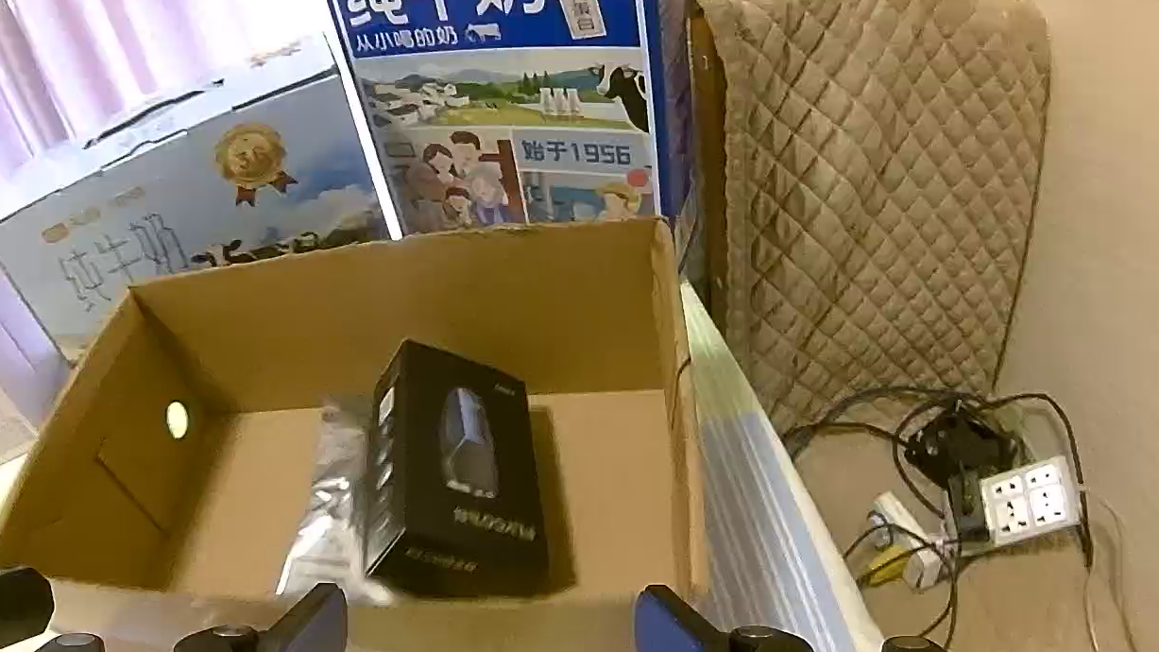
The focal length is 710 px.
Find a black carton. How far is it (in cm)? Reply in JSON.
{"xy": [453, 520], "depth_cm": 32.5}
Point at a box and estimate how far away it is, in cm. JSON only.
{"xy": [164, 537], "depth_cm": 43.4}
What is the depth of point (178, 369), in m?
0.462
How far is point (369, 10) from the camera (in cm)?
41.1
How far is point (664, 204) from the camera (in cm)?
44.9
